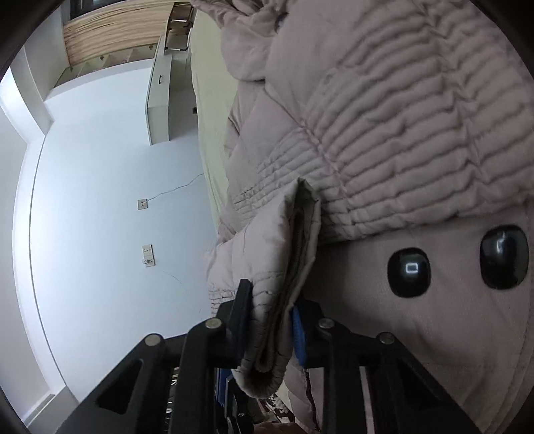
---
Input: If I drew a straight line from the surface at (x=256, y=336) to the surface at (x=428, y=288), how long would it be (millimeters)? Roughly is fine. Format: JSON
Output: {"answer_mm": 87}
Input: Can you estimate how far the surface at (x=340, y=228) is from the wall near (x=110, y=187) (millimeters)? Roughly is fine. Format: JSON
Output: {"answer_mm": 1976}
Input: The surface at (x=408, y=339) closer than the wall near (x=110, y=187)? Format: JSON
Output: {"answer": true}
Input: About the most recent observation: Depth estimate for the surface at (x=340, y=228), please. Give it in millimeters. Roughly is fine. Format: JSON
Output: {"answer_mm": 110}
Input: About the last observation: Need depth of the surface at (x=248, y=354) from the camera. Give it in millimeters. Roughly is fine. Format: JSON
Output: {"answer_mm": 91}
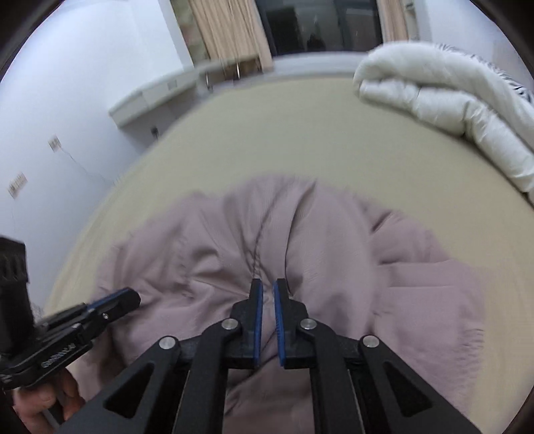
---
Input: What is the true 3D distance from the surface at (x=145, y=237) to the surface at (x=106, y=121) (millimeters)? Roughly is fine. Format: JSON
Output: {"answer_mm": 1928}
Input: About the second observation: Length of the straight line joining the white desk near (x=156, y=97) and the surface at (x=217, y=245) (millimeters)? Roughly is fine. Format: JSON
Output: {"answer_mm": 1802}
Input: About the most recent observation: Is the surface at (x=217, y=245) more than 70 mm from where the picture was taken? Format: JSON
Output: {"answer": true}
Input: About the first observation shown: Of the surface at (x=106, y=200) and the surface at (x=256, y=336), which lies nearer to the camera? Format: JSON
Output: {"answer": "surface at (x=256, y=336)"}
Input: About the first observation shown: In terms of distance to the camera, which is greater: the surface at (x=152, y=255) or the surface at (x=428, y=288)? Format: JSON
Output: {"answer": "surface at (x=152, y=255)"}
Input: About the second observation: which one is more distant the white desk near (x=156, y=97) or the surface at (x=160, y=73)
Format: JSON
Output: {"answer": "surface at (x=160, y=73)"}
